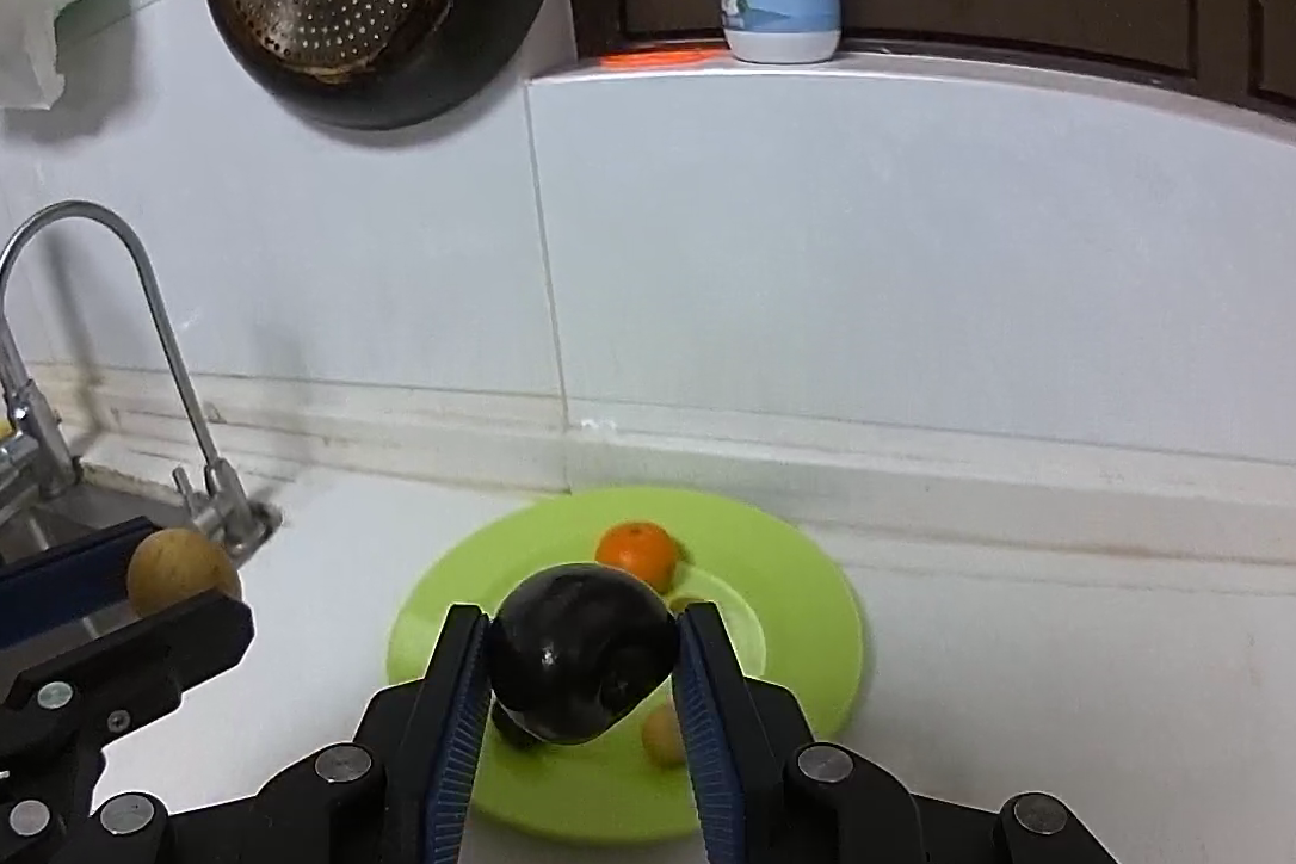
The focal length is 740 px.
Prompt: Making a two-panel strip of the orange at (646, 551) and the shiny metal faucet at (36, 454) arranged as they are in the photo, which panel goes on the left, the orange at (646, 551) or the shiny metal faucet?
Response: the shiny metal faucet

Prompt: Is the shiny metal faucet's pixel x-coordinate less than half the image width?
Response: yes

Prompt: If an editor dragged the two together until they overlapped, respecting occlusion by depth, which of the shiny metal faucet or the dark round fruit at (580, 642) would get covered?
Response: the shiny metal faucet

